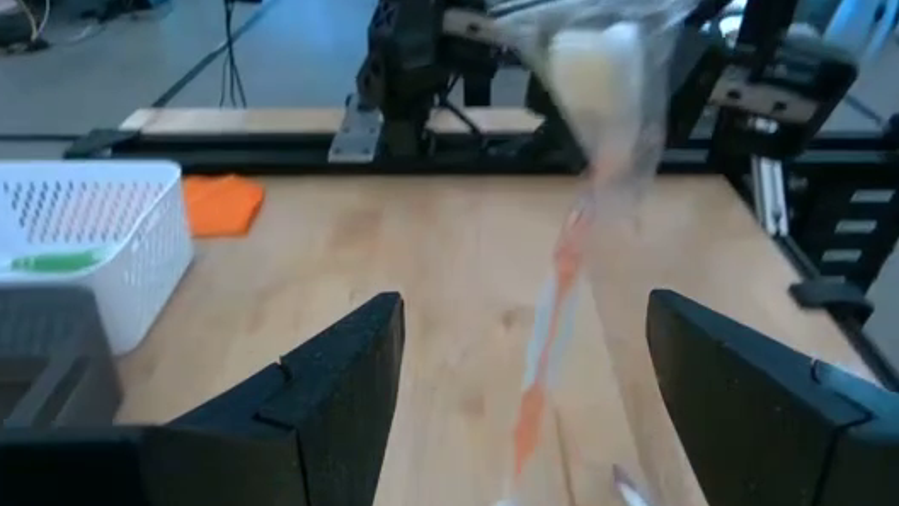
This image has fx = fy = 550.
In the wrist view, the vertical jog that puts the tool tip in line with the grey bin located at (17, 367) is 17.6 cm down.
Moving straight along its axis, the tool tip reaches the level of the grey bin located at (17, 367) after 22.5 cm.
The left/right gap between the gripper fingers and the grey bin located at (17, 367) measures 32.9 cm left.
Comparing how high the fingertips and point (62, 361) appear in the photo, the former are higher.
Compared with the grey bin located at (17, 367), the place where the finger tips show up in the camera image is higher.
